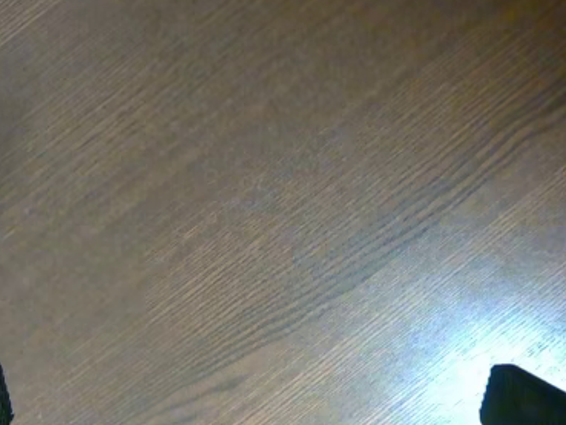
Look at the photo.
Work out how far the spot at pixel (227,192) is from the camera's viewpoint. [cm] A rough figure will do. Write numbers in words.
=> thirty-three centimetres
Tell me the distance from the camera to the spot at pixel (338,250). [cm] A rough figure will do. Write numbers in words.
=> thirty-three centimetres
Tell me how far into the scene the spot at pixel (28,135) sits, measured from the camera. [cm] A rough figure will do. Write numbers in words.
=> thirty-two centimetres
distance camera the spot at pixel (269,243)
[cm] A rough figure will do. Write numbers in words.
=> thirty-three centimetres
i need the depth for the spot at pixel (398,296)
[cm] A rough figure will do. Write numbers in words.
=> thirty-three centimetres
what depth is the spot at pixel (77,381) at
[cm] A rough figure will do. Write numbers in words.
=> thirty-one centimetres
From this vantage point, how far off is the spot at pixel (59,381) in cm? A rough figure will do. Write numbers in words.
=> thirty-one centimetres
